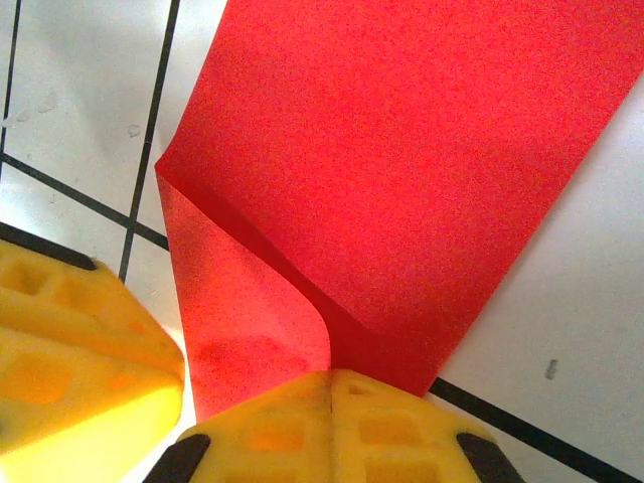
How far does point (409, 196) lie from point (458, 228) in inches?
0.48

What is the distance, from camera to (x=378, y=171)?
88 millimetres

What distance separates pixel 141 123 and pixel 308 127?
65 mm

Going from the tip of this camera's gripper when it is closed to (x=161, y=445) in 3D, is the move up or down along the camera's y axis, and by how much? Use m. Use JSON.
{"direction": "down", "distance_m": 0.031}

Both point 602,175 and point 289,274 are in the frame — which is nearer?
point 602,175

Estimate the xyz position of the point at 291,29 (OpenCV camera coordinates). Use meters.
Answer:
(-0.007, -0.053, 0.097)

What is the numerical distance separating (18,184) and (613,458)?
8.63 inches

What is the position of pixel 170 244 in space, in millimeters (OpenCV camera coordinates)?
(-45, -1, 119)

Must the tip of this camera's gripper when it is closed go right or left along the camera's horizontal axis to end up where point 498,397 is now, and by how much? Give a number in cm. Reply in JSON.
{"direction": "right", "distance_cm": 3.2}

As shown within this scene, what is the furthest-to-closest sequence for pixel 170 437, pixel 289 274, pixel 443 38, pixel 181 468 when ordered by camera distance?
pixel 170 437
pixel 289 274
pixel 443 38
pixel 181 468

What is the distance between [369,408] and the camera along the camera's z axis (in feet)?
0.234

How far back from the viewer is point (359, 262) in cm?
9.1

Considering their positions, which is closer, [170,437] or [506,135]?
[506,135]

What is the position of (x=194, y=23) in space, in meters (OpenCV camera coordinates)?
(-0.037, -0.065, 0.115)

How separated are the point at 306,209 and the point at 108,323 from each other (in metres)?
0.053

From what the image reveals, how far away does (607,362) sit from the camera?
68mm

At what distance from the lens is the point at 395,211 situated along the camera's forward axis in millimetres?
86

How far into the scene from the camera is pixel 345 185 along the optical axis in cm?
9.2

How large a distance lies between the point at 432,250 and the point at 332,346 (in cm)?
3.2

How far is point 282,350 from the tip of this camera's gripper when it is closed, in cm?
1.6

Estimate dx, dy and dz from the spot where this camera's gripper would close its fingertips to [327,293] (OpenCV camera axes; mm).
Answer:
(-1, -23, 2)

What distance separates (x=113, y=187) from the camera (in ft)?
0.450

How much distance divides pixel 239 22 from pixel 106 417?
99mm

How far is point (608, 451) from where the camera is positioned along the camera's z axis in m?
0.068

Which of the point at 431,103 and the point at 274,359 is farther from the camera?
the point at 274,359

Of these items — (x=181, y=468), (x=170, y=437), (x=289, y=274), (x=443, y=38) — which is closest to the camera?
(x=181, y=468)

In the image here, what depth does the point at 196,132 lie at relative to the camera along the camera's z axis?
4.53 inches
